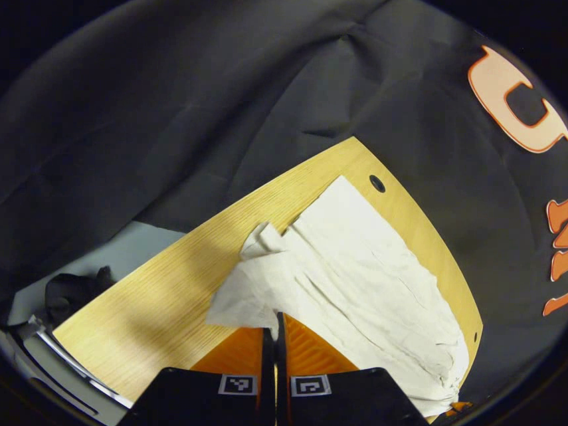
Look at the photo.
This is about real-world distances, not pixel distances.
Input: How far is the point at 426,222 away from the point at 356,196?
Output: 12.9 inches.
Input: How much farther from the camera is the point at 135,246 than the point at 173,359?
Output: 26.0 inches.
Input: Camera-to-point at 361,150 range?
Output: 21.5 inches.
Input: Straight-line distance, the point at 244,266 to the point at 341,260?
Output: 6.0 inches.
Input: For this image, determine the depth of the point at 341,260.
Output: 11.6 inches.
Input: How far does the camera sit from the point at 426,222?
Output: 20.9 inches.
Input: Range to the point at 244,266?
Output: 8.2 inches.
